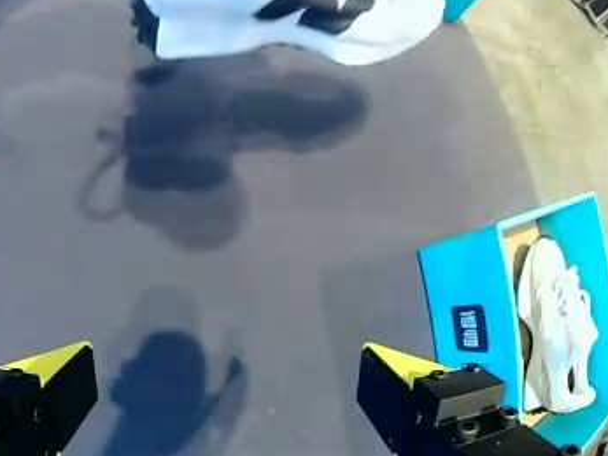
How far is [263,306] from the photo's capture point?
0.386m

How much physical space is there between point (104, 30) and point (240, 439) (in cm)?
53.3

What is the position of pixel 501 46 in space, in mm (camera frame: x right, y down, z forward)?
(479, -399, 690)

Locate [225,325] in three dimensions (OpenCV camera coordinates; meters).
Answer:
(-0.079, 0.101, 0.367)

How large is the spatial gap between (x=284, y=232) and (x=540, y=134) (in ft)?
2.049

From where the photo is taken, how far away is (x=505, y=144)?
23.32 inches

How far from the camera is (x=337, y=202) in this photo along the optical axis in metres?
0.442

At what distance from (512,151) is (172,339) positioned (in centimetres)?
63.0

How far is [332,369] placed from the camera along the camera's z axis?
1.302ft

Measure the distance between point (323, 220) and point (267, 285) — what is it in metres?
0.101

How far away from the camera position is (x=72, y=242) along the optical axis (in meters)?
0.328

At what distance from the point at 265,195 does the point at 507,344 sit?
0.316 m

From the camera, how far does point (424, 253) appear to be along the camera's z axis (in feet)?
1.492

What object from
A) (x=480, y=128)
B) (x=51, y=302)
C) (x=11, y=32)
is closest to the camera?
(x=51, y=302)

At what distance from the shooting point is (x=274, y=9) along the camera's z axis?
0.225m

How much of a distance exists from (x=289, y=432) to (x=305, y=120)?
0.371 meters

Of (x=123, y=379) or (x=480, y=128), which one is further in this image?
(x=480, y=128)

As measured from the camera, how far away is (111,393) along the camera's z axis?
31.0 cm

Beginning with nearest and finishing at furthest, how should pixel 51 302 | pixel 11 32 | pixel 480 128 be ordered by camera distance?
pixel 51 302 < pixel 11 32 < pixel 480 128

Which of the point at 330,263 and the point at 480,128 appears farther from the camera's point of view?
the point at 480,128

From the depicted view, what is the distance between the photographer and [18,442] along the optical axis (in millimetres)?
52

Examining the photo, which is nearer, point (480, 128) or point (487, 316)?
point (487, 316)

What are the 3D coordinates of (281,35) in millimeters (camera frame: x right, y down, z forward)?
(-12, -148, 259)
